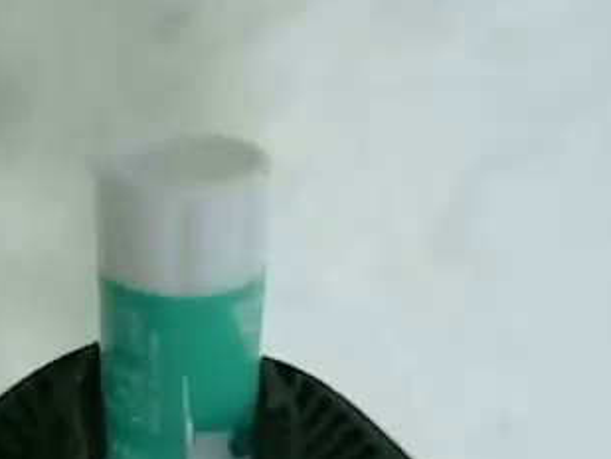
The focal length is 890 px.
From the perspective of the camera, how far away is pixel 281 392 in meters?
0.124

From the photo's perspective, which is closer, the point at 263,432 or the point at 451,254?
the point at 263,432

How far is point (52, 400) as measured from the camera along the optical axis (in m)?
0.116

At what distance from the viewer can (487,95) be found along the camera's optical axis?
0.168m

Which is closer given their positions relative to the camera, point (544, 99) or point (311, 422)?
point (311, 422)

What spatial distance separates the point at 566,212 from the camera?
0.183 m

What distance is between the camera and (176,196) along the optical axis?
0.377 ft

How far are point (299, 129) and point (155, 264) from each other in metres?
0.055

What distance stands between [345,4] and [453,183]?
41mm

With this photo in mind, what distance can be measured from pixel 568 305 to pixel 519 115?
0.045 m

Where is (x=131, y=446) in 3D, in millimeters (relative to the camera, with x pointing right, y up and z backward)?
(-24, -30, -123)

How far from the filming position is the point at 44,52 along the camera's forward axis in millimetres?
145

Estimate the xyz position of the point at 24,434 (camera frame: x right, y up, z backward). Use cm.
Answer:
(-3.5, -2.6, -10.9)

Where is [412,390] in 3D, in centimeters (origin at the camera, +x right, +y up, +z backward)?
(2.2, -3.4, -18.9)

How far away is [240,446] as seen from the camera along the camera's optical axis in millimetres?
126

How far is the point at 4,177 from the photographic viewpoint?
15.0 centimetres

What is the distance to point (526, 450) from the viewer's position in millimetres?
203

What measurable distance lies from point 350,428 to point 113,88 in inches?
2.81

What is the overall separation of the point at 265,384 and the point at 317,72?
0.060 m

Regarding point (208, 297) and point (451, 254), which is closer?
point (208, 297)

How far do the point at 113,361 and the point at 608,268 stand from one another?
113 mm
